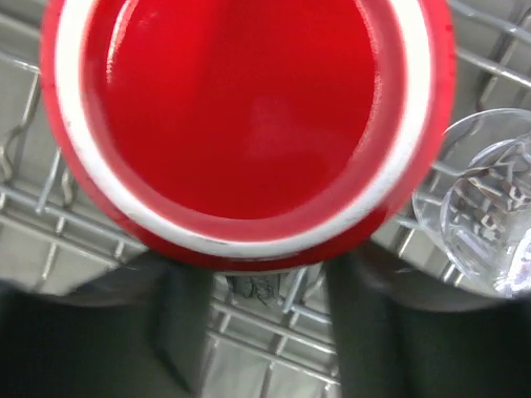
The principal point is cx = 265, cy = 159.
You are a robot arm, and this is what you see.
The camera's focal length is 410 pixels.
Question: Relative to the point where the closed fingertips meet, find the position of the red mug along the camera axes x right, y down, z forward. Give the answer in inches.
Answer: [-0.2, -1.6, -2.2]

